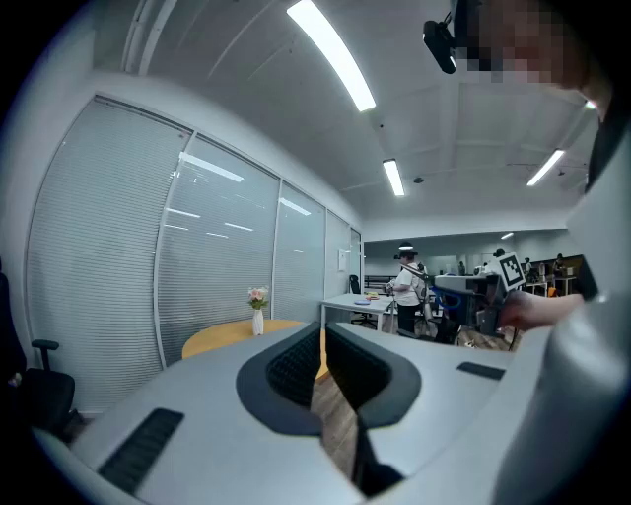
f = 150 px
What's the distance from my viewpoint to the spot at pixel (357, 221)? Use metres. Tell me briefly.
About 4.00 metres.
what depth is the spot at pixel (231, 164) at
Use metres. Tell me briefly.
About 1.23 metres.
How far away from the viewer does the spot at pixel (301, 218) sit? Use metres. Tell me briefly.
Roughly 2.06 metres.
